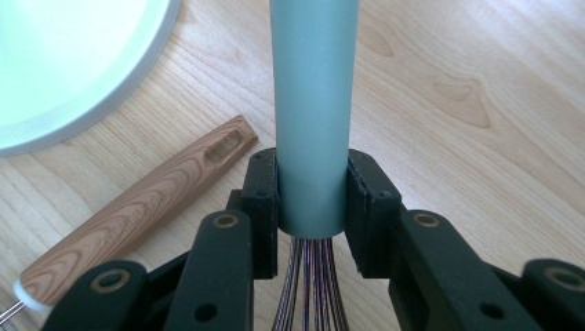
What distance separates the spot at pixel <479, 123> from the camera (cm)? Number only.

16.4

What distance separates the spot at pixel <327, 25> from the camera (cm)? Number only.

7.7

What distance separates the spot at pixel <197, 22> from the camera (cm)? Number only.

16.5

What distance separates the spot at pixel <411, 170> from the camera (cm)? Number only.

16.1

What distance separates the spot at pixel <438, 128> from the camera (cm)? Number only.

16.3

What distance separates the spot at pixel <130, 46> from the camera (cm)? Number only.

15.2

